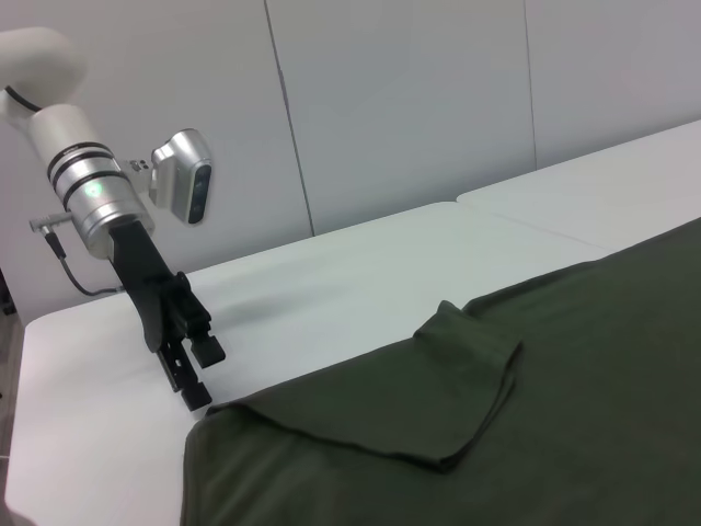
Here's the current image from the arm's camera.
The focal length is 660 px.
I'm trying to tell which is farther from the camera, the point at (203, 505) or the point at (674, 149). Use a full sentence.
Of the point at (203, 505) and the point at (674, 149), the more distant from the viewpoint is the point at (674, 149).
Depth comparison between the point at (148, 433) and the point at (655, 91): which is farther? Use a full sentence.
Ranking the point at (148, 433) and the point at (655, 91) by depth, the farther comes out as the point at (655, 91).
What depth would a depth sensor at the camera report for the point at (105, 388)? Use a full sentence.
Along the camera's viewing axis, the point at (105, 388) is 61.5 cm out.
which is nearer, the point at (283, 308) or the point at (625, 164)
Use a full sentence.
Looking at the point at (283, 308) and the point at (625, 164), the camera sits closer to the point at (283, 308).
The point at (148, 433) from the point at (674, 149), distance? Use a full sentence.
Taking depth into account, the point at (148, 433) and the point at (674, 149) are 87.6 cm apart.
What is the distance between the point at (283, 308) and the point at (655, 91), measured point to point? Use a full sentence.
A straight line from the point at (283, 308) to the point at (655, 91) would be 79.9 cm long.
